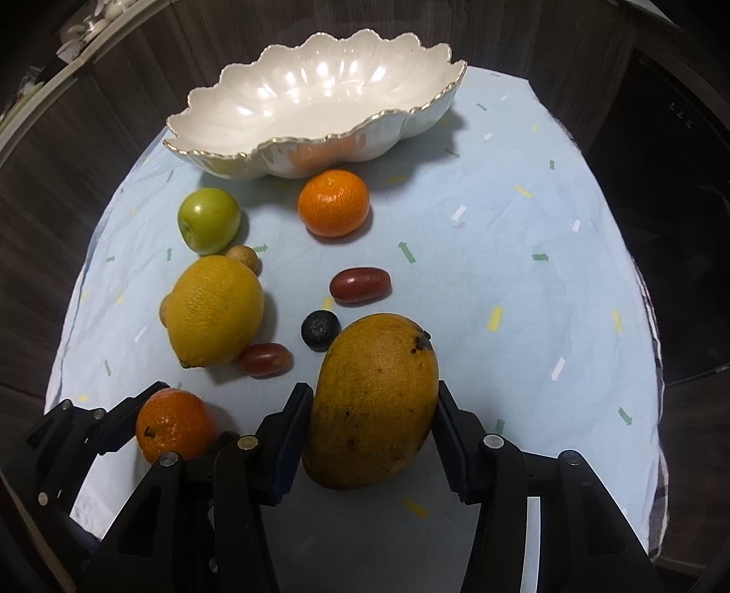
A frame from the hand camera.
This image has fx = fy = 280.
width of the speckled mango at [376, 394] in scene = 4.4 centimetres.
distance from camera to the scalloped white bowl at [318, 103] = 24.1 centimetres.
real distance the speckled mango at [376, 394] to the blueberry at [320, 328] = 6.3 centimetres.
